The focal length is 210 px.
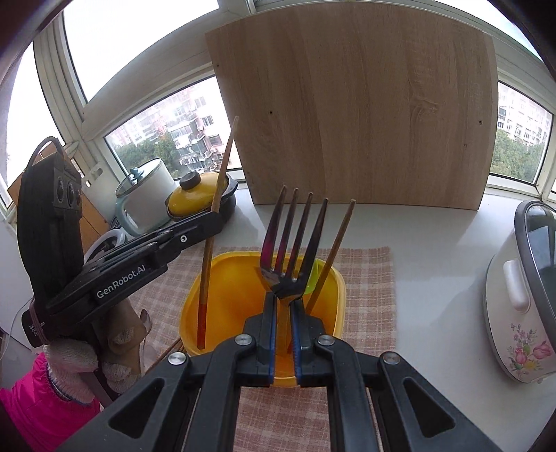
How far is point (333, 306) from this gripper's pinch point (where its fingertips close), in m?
0.074

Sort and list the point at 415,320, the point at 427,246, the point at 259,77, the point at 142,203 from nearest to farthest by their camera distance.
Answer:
the point at 415,320 → the point at 259,77 → the point at 427,246 → the point at 142,203

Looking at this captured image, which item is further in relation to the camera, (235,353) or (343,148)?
(343,148)

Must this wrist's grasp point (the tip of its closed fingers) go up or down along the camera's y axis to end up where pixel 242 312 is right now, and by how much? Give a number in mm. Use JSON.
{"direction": "down", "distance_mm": 56}

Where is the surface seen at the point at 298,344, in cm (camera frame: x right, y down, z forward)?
(0.7, 4.1, 7.8)

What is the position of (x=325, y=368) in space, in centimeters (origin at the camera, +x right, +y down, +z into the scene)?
(1.7, 4.7, 6.9)

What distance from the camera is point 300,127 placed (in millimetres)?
350

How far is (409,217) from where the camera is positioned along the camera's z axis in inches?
14.82

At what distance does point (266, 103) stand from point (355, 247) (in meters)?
0.307

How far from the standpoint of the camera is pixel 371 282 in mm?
308

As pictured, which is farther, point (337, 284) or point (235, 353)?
point (337, 284)

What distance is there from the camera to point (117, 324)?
10.3cm

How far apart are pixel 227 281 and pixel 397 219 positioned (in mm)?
342

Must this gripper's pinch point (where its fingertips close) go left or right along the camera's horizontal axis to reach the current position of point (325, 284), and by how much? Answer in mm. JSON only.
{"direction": "right", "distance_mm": 41}

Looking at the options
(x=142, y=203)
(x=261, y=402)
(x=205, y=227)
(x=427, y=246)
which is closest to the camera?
(x=205, y=227)

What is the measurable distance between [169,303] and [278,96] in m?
0.438

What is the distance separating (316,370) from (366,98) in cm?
38.3

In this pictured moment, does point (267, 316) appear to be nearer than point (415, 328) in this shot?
Yes

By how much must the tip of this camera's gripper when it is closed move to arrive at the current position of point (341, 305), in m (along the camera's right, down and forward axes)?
(0.047, 0.013, 0.028)

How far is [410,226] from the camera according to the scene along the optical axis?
1.185 feet

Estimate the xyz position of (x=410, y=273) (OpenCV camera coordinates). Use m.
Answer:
(0.215, 0.052, 0.301)

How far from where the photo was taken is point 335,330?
0.143 meters

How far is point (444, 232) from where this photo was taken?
0.330 m

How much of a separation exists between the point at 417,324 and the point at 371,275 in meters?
0.109

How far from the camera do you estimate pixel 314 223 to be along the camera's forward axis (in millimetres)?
421

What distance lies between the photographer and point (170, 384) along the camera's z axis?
0.052 meters

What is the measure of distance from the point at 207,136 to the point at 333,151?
1.221 feet
